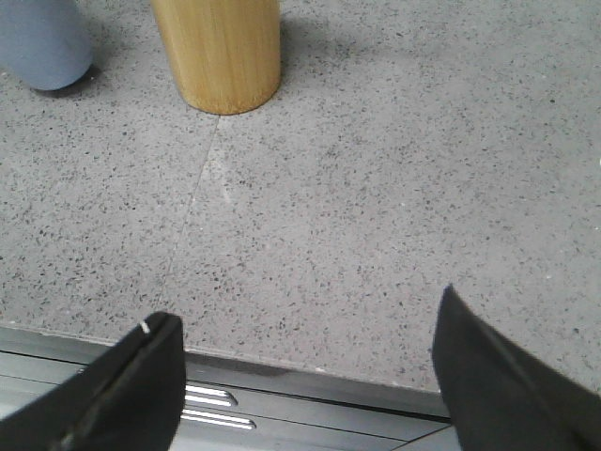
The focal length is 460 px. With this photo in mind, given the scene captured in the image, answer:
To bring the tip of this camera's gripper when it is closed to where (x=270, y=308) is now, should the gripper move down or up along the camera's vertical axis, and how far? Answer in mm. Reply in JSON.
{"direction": "down", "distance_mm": 21}

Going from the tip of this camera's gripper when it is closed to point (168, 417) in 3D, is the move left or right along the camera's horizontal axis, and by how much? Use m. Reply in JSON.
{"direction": "left", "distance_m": 0.032}

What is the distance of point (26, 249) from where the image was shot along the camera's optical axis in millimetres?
283

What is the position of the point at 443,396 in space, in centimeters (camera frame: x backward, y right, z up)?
(-11.0, 3.4, -4.3)

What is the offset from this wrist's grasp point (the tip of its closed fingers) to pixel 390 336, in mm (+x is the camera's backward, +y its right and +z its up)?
(-137, 48, -35)

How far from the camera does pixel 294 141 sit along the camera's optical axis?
0.323 metres

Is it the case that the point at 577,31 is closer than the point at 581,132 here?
No

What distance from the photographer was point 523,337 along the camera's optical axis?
0.828 ft

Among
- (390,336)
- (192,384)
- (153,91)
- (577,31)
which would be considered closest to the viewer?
(390,336)

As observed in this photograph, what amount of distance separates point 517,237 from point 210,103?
0.722 feet

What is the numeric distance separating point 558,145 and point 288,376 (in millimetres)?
237

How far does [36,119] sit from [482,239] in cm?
31.6

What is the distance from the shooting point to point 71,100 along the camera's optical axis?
345mm

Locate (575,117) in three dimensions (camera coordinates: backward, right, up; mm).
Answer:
(-331, 197, 68)

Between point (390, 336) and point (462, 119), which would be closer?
point (390, 336)

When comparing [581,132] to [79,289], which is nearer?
[79,289]

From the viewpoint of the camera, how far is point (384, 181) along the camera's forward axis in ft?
1.000

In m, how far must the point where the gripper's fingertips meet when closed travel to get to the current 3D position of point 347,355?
0.141

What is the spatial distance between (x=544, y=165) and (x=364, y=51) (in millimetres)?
158

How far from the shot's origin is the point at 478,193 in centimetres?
29.9

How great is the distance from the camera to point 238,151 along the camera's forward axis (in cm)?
31.9

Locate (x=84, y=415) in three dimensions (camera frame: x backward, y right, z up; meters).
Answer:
(-0.071, -0.032, -0.031)

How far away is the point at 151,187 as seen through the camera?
30.5 centimetres

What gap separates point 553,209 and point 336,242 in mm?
139

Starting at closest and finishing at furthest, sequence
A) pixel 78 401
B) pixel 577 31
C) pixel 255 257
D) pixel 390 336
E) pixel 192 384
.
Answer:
pixel 78 401
pixel 390 336
pixel 255 257
pixel 192 384
pixel 577 31

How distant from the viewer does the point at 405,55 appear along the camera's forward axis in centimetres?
36.5

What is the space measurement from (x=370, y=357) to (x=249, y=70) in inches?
7.67
